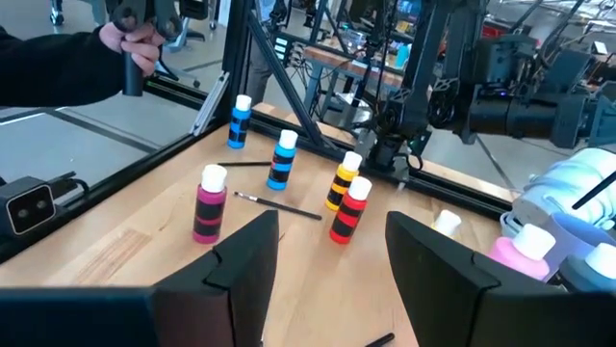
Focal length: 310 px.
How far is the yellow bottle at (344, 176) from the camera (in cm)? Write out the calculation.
Physical span ≈ 10.3 cm
Endpoints: (327, 207), (357, 154)
Apparent span = √((357 − 327)² + (207 − 154)²) = 61 px
Distance = focal length × physical span ÷ apparent span = 310 × 10.3 ÷ 61 = 52.3 cm
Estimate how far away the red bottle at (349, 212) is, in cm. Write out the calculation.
Physical span ≈ 10.3 cm
Endpoints: (338, 242), (363, 177)
Apparent span = √((363 − 338)² + (242 − 177)²) = 70 px
Distance = focal length × physical span ÷ apparent span = 310 × 10.3 ÷ 70 = 45.6 cm
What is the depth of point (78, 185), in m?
0.394
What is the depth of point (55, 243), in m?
0.337
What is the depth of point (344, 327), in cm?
34.2
